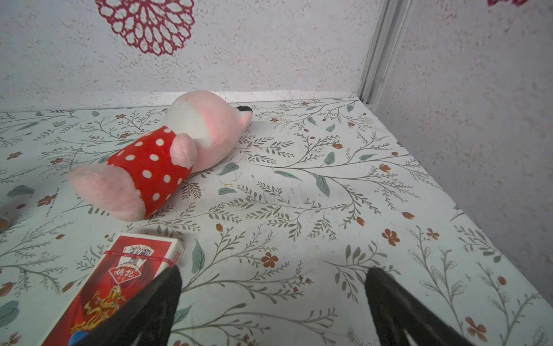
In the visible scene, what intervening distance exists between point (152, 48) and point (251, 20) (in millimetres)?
207

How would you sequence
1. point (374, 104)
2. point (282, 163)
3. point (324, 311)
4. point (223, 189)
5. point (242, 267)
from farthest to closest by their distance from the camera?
1. point (374, 104)
2. point (282, 163)
3. point (223, 189)
4. point (242, 267)
5. point (324, 311)

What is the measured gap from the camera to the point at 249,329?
148mm

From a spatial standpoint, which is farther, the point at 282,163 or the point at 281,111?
the point at 281,111

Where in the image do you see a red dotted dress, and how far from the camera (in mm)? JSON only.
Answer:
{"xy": [155, 161], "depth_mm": 193}

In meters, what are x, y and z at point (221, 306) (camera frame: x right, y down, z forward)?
(-0.044, 0.106, 0.158)

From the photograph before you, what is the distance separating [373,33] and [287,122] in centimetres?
26.0

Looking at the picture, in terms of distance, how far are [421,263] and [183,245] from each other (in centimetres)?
23.1

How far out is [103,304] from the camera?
142 millimetres

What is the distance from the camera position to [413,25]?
1.125 feet

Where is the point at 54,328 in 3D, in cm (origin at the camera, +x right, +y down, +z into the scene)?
(-15.2, 10.3, 13.3)

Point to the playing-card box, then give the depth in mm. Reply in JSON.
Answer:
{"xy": [119, 278], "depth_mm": 154}

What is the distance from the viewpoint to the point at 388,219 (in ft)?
0.711

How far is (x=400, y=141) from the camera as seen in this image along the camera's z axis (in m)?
0.395

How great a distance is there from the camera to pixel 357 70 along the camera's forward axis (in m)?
0.453

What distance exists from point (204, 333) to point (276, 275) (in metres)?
0.068

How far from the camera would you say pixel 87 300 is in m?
0.144

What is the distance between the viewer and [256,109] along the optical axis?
398 millimetres

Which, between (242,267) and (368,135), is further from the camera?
(368,135)
